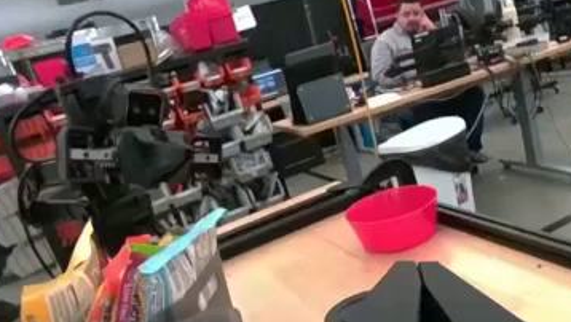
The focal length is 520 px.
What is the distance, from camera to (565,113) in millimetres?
4063

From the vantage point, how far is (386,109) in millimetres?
2414

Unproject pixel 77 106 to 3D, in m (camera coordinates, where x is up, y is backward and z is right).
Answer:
(0.057, -0.586, -0.215)

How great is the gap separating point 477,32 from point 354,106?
3.423 ft

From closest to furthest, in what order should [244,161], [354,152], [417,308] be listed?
[417,308]
[244,161]
[354,152]

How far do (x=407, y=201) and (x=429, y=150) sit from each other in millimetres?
1641

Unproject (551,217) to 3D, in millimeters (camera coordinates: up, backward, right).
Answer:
(-277, -2381, 1311)

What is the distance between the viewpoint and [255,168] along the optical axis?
7.978 ft

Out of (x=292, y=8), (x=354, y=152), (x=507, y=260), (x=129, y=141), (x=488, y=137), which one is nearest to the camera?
(x=507, y=260)

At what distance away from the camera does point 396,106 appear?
241.2cm

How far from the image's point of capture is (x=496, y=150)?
11.865 ft

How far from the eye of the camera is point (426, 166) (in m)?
2.265

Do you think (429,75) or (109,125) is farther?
(429,75)

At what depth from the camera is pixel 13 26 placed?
4.817m

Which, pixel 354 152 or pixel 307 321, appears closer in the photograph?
pixel 307 321

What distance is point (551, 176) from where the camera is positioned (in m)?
2.926

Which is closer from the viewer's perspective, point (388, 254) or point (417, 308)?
point (417, 308)

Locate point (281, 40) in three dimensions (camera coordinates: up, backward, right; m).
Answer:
(1.113, -4.940, -0.017)

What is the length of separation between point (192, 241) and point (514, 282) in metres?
0.281

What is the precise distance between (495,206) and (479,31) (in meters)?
1.070

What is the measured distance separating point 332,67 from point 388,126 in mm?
630

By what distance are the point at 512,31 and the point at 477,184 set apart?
0.968 meters

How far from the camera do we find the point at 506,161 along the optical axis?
10.814 feet
